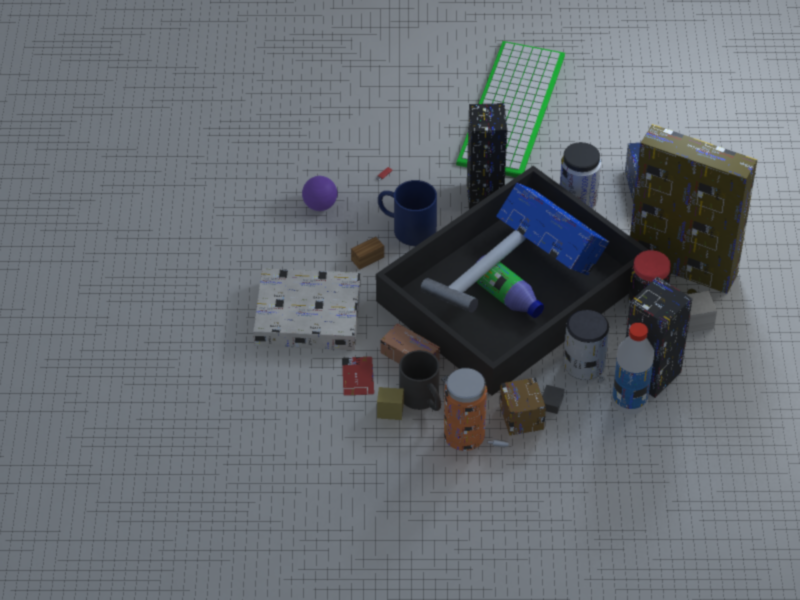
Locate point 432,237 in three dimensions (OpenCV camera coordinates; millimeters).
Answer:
(59, -113, 3911)

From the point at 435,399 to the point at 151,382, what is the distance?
508 millimetres

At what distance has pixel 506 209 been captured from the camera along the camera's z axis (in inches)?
155.18

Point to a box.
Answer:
(307, 309)

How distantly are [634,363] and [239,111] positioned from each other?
3.435ft

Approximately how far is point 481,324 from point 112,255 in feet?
2.296

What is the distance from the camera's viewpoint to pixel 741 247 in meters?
3.884

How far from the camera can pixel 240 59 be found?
4.336m

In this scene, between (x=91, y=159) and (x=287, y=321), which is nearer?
(x=287, y=321)

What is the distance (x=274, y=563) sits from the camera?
11.596 feet

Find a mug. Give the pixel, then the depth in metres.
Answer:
(412,211), 3.929 metres

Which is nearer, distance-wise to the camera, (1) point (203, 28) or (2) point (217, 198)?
(2) point (217, 198)

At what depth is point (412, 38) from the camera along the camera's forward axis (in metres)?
4.376

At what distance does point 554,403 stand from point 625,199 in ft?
1.748

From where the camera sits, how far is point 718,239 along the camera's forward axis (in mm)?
3829

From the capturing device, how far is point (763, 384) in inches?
148.81

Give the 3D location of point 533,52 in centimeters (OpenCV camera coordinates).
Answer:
(26.8, -49.7, 432.2)

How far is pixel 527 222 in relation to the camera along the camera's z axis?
3.913 m

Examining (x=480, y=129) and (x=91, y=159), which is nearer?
(x=480, y=129)
